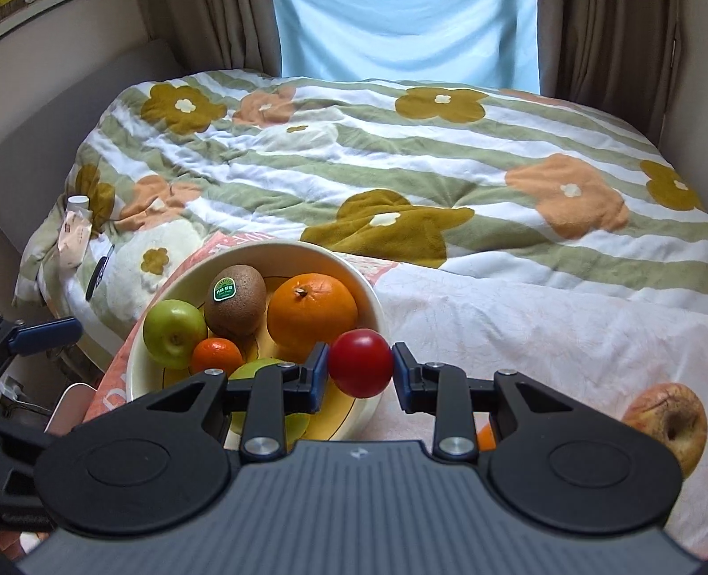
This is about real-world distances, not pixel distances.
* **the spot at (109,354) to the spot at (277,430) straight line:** 750 millimetres
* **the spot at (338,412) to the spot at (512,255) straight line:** 423 millimetres
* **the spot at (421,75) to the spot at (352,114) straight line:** 597 millimetres
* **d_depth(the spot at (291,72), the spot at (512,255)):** 816 millimetres
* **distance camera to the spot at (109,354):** 581 millimetres
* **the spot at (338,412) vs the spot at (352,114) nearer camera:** the spot at (338,412)
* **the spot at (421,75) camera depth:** 1167 millimetres
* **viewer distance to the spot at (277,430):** 64 millimetres
